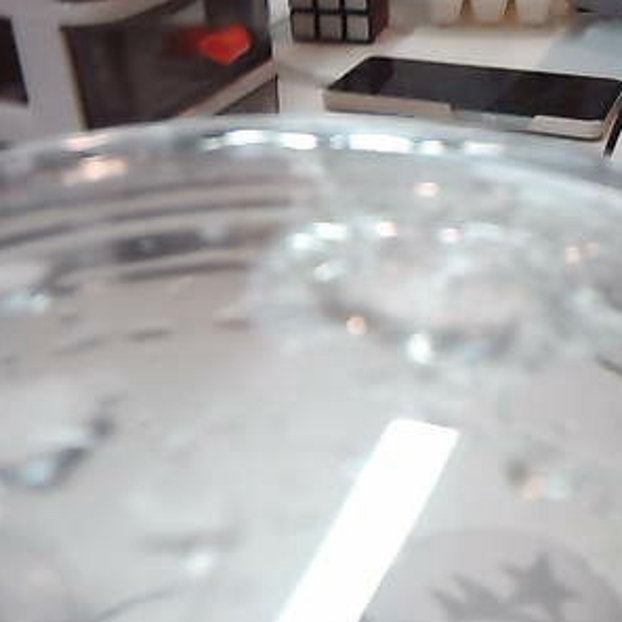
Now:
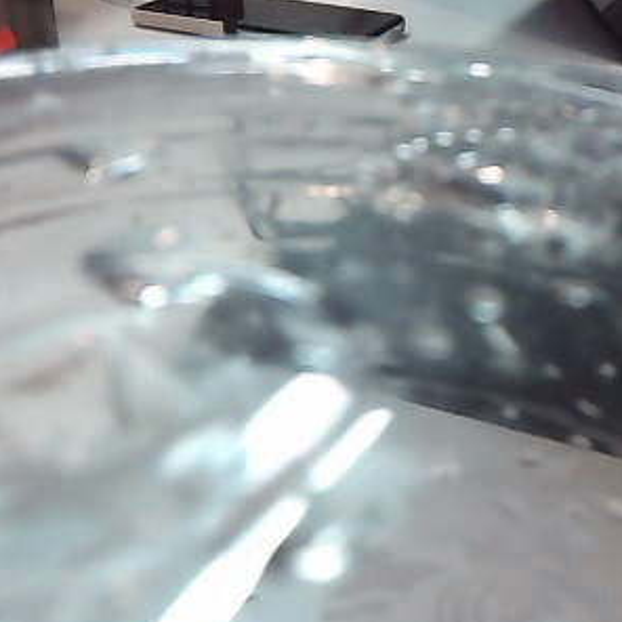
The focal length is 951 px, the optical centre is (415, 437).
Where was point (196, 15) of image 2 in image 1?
[402, 94]
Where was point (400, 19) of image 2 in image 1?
[619, 87]
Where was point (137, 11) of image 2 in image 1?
[328, 92]
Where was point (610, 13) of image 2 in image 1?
out of view
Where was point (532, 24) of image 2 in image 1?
out of view
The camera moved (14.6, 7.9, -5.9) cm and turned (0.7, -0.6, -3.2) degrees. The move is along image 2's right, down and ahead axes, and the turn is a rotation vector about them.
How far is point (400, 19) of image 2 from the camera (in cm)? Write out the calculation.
Same point in image 1: (619, 87)
Lens distortion: small
Without the rotation = (619, 87) rotated by (-0.7, 0.6, 3.2) degrees = (647, 111)
Disparity in x = 647 - 400 = 247 px
Pixels from centre = 647 - 415 = 232 px
Depth = (focal length * move right - pixels from centre * move ahead) / disparity = (951 * 14.6 - 232 * (-5.9)) / 247 = (13884.6 - (-1368.8)) / 247 = 15253.4 / 247 = 61.8 cm
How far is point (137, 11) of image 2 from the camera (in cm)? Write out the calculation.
Same point in image 1: (328, 92)
Lens distortion: small
Without the rotation = (328, 92) rotated by (-0.7, 0.6, 3.2) degrees = (357, 101)
Disparity in x = 357 - 137 = 220 px
Pixels from centre = 357 - 415 = -58 px
Depth = (focal length * move right - pixels from centre * move ahead) / disparity = (951 * 14.6 - (-58) * (-5.9)) / 220 = (13884.6 - 342.2) / 220 = 13542.4 / 220 = 61.6 cm
